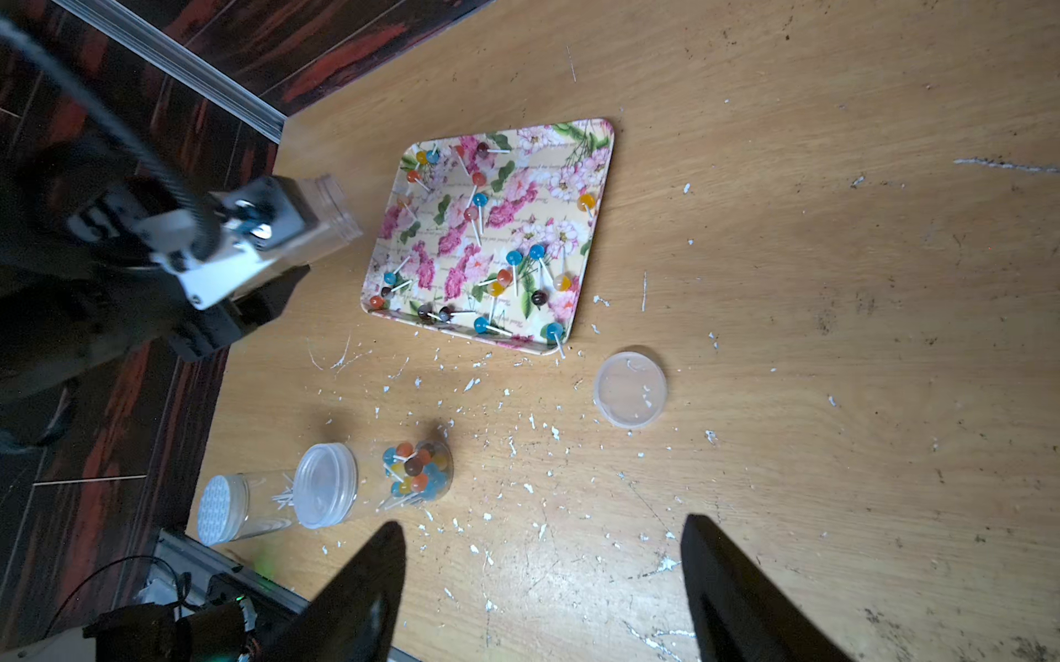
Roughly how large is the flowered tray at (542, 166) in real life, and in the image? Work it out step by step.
True size ~ 21.5 cm
Edges: (460, 336), (509, 130)
Apparent size = sqrt((509 - 460)**2 + (336 - 130)**2) = 212 px
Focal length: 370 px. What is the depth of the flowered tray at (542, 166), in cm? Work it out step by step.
Distance from the camera = focal length * true size / apparent size = 370 * 21.5 / 212 = 37.5 cm
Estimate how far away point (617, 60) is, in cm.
36.8
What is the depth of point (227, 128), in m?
0.71
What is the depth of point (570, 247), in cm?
34.4
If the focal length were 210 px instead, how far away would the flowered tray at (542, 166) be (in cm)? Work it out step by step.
Distance from the camera = focal length * true size / apparent size = 210 * 21.5 / 212 = 21.3 cm
